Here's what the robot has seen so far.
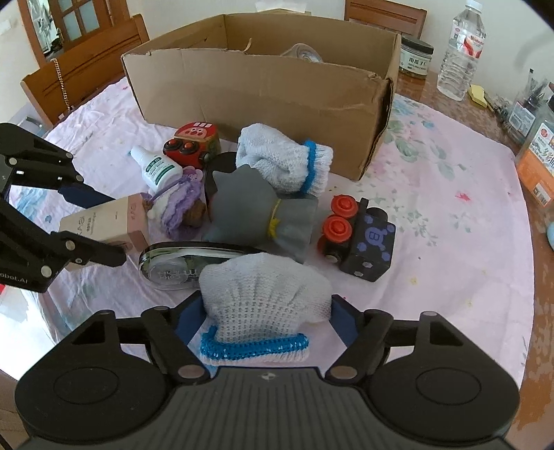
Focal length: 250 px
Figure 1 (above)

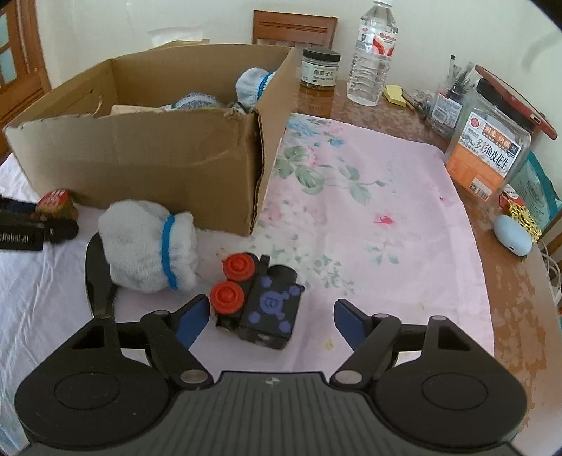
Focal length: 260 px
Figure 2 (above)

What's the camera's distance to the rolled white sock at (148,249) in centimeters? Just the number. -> 13.0
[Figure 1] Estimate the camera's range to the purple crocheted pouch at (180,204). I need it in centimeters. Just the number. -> 17.0
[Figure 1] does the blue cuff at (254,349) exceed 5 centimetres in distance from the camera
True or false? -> true
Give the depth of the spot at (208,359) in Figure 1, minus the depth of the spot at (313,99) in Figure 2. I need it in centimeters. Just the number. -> -28.3
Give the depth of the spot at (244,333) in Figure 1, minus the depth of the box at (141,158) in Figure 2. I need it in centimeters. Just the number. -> -3.5
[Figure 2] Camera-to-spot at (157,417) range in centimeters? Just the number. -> 4.1
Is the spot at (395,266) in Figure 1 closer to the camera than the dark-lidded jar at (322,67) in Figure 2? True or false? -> true
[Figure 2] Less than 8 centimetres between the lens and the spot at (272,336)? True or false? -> false
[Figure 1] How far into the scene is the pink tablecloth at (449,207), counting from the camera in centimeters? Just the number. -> 20.2
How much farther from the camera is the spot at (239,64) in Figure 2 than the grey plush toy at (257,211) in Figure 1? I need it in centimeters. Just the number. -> 11.7
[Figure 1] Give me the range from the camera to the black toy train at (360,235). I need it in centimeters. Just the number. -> 15.9
